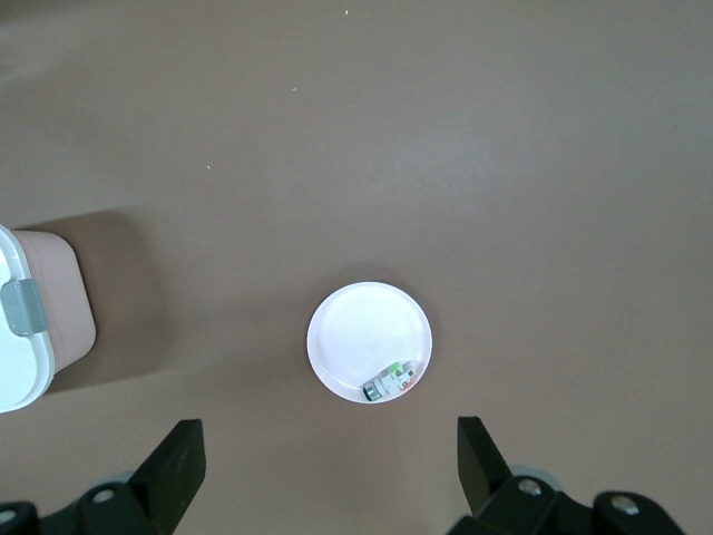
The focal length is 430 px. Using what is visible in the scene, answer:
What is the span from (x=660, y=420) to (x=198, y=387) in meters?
0.71

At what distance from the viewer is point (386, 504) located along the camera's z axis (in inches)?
26.91

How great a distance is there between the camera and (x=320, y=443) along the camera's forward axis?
2.208 feet

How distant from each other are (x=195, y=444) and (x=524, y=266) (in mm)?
579

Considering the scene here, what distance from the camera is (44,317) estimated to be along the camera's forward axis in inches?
20.02

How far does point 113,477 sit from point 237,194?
0.50 meters

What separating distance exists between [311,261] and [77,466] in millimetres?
505

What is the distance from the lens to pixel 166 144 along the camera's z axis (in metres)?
0.62

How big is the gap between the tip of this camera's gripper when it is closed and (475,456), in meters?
0.06

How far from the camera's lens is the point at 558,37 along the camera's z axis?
0.60 m

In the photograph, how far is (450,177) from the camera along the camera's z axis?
622 mm

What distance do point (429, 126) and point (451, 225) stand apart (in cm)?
14.5

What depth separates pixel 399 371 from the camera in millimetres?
629

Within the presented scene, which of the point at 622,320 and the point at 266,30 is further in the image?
the point at 622,320

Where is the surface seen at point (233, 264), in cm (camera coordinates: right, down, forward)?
(-18.8, -0.7, 64.3)

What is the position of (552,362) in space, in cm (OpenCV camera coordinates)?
(29.3, 14.2, 65.1)

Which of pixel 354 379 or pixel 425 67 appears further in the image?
pixel 354 379

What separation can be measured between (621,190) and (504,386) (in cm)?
33.5

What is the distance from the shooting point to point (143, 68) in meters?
0.61

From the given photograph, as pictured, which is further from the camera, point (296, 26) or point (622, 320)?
point (622, 320)

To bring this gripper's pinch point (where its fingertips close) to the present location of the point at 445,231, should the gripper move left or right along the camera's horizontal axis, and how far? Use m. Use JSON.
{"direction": "right", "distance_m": 0.136}

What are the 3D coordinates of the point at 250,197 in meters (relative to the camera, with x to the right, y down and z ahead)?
(-0.160, -0.105, 0.631)

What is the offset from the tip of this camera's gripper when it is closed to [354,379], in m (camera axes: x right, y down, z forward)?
(0.004, 0.108, 0.491)

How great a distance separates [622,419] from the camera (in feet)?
2.16

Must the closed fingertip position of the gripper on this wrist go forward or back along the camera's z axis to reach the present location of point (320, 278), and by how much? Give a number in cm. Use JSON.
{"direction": "forward", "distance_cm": 47.9}
